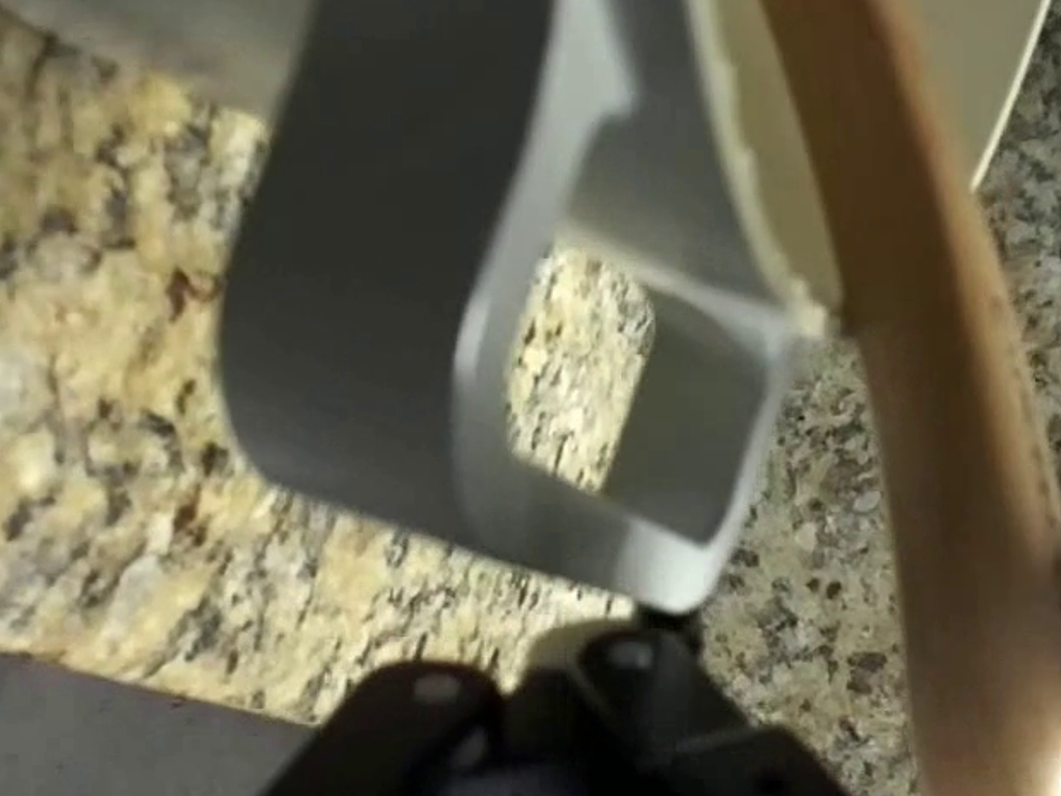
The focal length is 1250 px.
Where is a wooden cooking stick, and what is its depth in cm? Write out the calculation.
Location: (969, 475)
Edge pixels: (860, 356), (1016, 321)
Apparent size = sqrt((1016 - 860)**2 + (356 - 321)**2) = 160 px
Real size ~ 1.7 cm
Depth = focal length * real size / apparent size = 1250 * 1.7 / 160 = 13.3 cm
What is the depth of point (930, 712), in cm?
14.4
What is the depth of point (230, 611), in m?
0.23
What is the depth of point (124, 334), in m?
0.19
